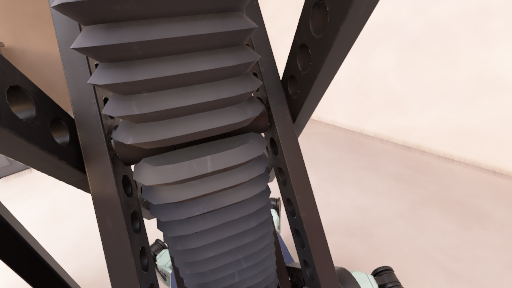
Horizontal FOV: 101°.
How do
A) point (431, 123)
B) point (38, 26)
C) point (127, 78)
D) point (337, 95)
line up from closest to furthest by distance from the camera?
point (127, 78) < point (431, 123) < point (337, 95) < point (38, 26)

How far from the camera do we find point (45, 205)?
127.3 centimetres

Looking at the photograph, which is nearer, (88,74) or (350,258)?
(88,74)

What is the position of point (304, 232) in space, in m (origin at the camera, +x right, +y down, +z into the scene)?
(0.052, 0.095, 0.230)

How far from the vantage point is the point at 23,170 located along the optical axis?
164.6 cm

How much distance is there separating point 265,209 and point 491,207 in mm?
1283

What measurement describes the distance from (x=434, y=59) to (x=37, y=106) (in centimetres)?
159.8

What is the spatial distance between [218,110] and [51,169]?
0.14 meters

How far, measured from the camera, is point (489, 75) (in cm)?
104.9

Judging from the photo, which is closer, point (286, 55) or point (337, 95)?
point (337, 95)

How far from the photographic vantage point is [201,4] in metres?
0.15

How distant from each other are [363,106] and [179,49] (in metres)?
1.67

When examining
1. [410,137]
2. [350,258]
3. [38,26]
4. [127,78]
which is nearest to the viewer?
[127,78]

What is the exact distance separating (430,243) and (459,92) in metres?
0.84

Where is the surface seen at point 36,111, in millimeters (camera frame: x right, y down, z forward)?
(-160, -24, 156)

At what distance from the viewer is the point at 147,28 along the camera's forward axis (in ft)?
0.47

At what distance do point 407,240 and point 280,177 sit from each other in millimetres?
916

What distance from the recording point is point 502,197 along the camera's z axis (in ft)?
3.33

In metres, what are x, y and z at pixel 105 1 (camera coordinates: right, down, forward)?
(-0.091, -0.086, 0.129)

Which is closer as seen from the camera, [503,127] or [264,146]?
[264,146]

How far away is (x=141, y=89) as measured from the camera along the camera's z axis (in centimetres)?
16.1

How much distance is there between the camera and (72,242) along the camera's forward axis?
3.347ft

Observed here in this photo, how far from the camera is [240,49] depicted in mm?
177
